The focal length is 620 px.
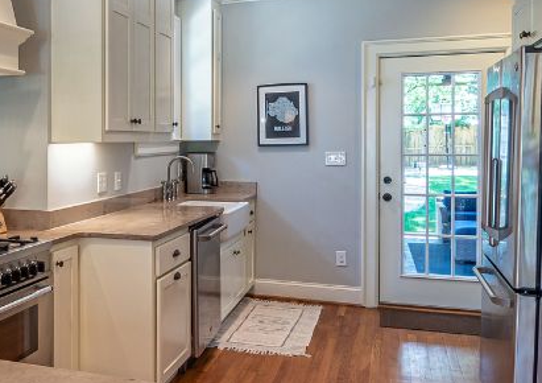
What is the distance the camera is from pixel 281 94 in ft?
17.1

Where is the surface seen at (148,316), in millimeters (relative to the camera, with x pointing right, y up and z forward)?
(-618, -618, 3128)

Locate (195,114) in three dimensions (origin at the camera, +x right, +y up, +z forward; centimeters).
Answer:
(-62, 63, 505)

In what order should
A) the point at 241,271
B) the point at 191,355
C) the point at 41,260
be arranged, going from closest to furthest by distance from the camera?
1. the point at 41,260
2. the point at 191,355
3. the point at 241,271

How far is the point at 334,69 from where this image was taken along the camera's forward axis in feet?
16.8

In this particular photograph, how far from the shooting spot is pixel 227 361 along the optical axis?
3.91 meters

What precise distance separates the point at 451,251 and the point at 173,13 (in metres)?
2.76

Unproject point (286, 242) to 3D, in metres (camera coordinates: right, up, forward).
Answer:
(0.11, -0.41, 5.35)

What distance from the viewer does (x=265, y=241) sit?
5384mm

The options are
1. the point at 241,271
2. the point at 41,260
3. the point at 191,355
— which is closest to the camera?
the point at 41,260

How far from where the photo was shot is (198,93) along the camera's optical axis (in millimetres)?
5020

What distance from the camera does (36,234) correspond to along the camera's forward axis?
9.91ft

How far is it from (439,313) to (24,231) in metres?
3.28

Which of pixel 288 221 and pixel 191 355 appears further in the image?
pixel 288 221

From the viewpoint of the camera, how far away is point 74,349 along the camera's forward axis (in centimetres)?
311

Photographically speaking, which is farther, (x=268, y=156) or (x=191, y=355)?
(x=268, y=156)

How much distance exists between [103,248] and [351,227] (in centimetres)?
256

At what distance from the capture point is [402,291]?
5.22 meters

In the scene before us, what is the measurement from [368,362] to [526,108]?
1978 mm

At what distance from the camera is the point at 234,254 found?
457 centimetres

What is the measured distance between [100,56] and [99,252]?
1022mm

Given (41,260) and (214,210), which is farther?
(214,210)

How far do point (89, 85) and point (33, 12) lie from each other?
516mm
